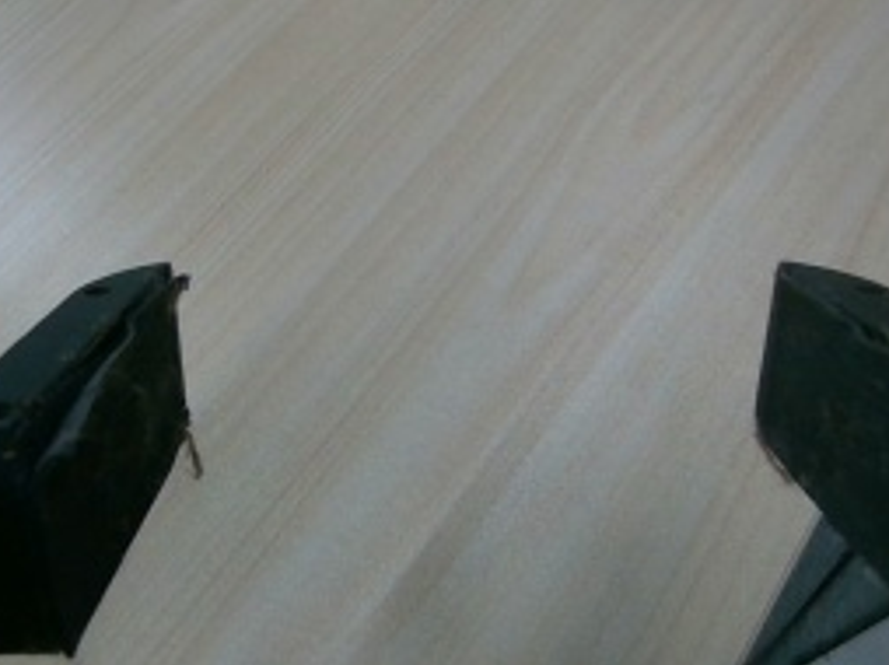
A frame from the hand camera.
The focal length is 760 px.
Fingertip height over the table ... 44 mm
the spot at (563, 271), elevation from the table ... 0 mm
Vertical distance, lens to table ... 139 mm
